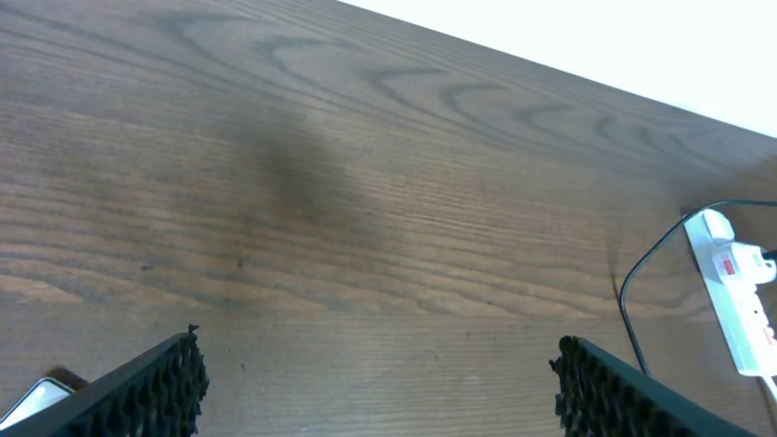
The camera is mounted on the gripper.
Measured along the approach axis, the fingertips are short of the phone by 8.6 centimetres.
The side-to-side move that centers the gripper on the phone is 19.4 centimetres to the left.
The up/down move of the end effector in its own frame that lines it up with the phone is 11.4 centimetres down.
